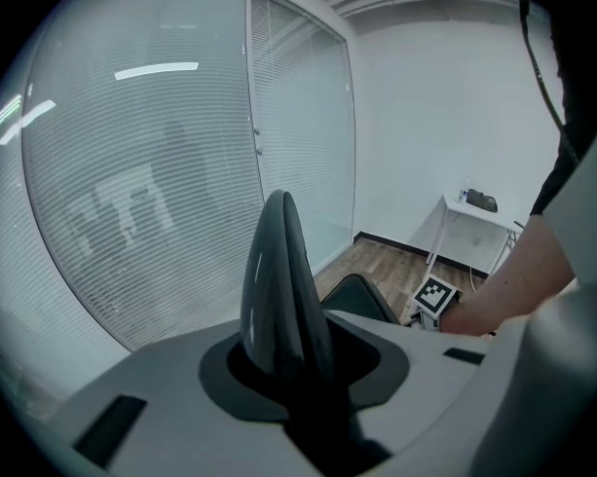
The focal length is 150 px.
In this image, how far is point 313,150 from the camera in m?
1.027

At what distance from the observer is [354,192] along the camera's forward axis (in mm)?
1655

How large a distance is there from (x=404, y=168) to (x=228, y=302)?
2.023 m

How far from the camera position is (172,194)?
0.544m

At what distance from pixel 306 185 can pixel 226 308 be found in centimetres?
103.8

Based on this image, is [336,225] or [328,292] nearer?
[328,292]

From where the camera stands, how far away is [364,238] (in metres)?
2.029

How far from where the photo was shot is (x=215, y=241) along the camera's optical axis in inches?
29.32

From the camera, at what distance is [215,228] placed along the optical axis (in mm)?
728

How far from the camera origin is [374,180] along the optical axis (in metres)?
1.566

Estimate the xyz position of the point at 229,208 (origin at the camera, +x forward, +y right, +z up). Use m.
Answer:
(0.752, -0.376, 0.162)

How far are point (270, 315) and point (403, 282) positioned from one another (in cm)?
159.4

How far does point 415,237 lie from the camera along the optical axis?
1505mm

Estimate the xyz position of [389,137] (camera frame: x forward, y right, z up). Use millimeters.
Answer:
(1236, 955, 1083)

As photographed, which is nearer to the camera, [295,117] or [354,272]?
[295,117]

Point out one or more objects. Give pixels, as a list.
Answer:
- glass wall (137, 188)
- small white table (482, 211)

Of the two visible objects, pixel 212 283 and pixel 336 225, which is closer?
pixel 212 283

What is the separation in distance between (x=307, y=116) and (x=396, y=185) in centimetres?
120.6
